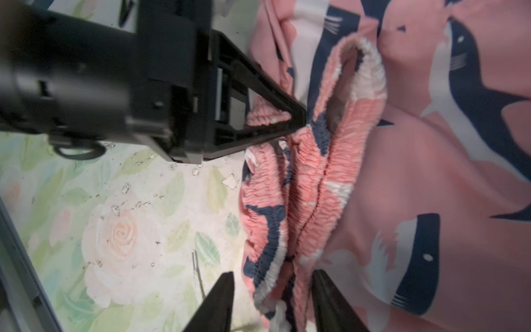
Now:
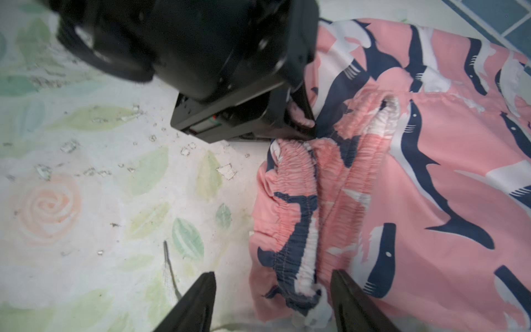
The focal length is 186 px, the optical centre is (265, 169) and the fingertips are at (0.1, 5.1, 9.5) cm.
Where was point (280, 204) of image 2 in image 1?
[252, 217]
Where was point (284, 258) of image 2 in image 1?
[257, 271]
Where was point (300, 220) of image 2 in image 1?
[268, 232]
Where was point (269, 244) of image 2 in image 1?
[251, 255]
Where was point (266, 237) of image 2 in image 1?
[250, 247]
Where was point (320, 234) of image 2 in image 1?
[298, 241]
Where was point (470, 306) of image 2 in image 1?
out of view
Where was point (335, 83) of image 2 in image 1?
[320, 47]
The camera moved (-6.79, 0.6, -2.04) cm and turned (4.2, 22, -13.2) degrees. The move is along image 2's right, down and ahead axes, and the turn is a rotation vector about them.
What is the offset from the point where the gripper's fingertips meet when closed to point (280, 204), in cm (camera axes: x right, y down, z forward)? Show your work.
Match in image 1: (252, 217)
Lens distortion: small
Corrected for the turn = (252, 217) rotated by (-4.2, -22, 13.2) degrees = (159, 225)
Disparity in x = 159 − 280 = -121 px
Pixels from centre = 159 − 265 = -106 px
Depth = (focal length × move right − pixels from centre × move ahead) ÷ disparity = (186 × (-6.79) − (-106) × (-2.04)) ÷ (-121) = (-1262.94 − 216.24) ÷ (-121) = -1479.18 ÷ (-121) = 12.2 cm
Right of the camera = (x − centre x) × depth ÷ focal length = (280 − 265) × 12.2 ÷ 186 = 1.0 cm
Down from the camera = (y − centre y) × depth ÷ focal length = (204 − 169) × 12.2 ÷ 186 = 2.3 cm
Offset = (right, down, depth) − fingertips = (1.0, 2.3, 12.2) − (0.1, 5.1, 9.5) = (0.9, -2.8, 2.7) cm
Between the fingers? no
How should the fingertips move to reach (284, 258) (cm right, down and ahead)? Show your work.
Match in image 1: (257, 271)
Lens distortion: small
Corrected for the turn = (257, 271) rotated by (-4.2, -22, 13.2) degrees = (148, 290)
Disparity in x = 148 − 284 = -136 px
Pixels from centre = 148 − 265 = -117 px
Depth = (focal length × move right − pixels from centre × move ahead) ÷ disparity = (186 × (-6.79) − (-117) × (-2.04)) ÷ (-136) = (-1262.94 − 238.68) ÷ (-136) = -1501.62 ÷ (-136) = 11.0 cm
Right of the camera ≈ 1.1 cm
Down from the camera ≈ 4.9 cm
Offset = (right, down, depth) − fingertips = (1.1, 4.9, 11.0) − (0.1, 5.1, 9.5) = (1.0, -0.2, 1.5) cm
Between the fingers? maybe
